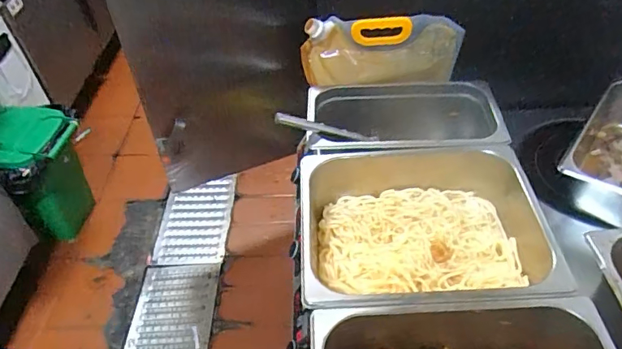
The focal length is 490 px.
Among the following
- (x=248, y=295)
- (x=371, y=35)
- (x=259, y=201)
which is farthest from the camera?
(x=259, y=201)

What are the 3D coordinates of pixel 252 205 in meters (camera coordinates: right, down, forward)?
(-0.257, 0.139, 2.162)

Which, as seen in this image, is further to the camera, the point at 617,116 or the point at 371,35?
the point at 617,116

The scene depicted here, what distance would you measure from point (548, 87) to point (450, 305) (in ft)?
2.111

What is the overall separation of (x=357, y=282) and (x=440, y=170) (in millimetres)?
225

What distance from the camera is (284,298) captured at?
5.675 ft

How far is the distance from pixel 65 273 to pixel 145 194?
53.9 centimetres

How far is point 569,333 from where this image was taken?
0.564 meters

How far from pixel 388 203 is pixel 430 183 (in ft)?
0.244

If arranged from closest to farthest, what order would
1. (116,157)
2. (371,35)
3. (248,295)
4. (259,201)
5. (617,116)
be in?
(371,35) < (617,116) < (248,295) < (259,201) < (116,157)

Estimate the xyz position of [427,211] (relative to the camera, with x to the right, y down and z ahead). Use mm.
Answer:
(182, 58, 760)

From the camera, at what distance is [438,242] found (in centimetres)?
72.0

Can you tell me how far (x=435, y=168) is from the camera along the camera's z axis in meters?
0.758

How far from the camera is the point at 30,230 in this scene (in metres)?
1.741

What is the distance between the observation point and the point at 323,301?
0.575 metres

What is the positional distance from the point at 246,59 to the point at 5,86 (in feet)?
3.259

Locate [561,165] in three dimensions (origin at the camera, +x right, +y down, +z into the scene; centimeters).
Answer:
(40.0, -1.5, 77.9)

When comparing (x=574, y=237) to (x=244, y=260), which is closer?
(x=574, y=237)

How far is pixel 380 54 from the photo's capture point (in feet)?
2.936

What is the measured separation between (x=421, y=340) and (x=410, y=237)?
17.8cm

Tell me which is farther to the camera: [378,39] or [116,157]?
[116,157]

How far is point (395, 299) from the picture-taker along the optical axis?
56.8 centimetres

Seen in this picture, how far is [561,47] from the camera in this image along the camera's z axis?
96.5cm
